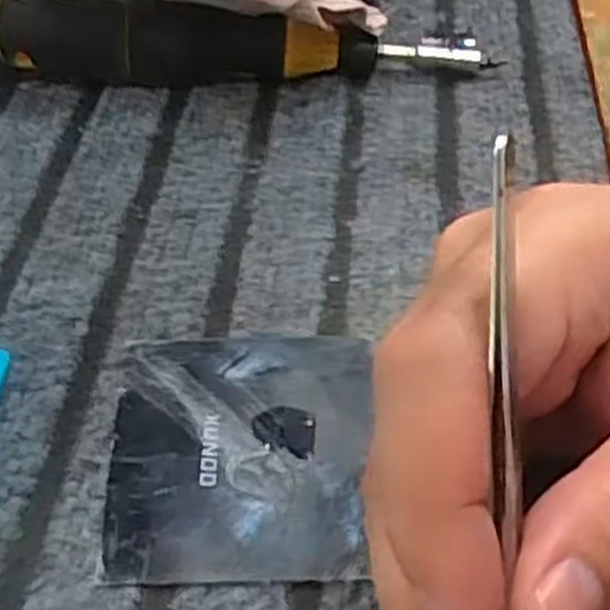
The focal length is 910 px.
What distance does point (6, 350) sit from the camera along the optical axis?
270 mm

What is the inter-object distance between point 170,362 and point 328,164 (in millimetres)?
106

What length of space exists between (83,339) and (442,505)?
0.158m

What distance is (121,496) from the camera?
0.235m

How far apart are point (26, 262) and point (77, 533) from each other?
104 mm

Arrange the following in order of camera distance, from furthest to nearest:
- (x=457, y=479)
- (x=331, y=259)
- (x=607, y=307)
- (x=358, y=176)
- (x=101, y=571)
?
(x=358, y=176) → (x=331, y=259) → (x=101, y=571) → (x=607, y=307) → (x=457, y=479)

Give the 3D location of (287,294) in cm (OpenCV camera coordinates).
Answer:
(-0.6, -0.3, 28.6)

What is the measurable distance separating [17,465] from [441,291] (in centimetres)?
14.0

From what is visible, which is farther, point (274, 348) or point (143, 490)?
point (274, 348)

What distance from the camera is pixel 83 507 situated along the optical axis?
23.4cm

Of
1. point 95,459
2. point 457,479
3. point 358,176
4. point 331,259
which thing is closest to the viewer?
point 457,479

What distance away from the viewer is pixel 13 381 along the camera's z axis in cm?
26.3

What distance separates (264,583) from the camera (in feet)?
0.714

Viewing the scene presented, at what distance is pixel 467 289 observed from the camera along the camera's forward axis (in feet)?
0.505

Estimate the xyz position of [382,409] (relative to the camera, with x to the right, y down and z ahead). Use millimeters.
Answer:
(13, 17, 150)

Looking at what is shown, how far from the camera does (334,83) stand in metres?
0.367

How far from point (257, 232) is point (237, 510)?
109 millimetres

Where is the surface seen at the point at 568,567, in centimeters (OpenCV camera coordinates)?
(4.4, 4.4, 15.1)

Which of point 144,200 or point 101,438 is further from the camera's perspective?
point 144,200

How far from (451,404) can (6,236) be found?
0.208 m

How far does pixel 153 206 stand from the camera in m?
0.317

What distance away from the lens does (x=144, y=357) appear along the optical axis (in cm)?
26.6

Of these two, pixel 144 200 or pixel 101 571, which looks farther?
pixel 144 200
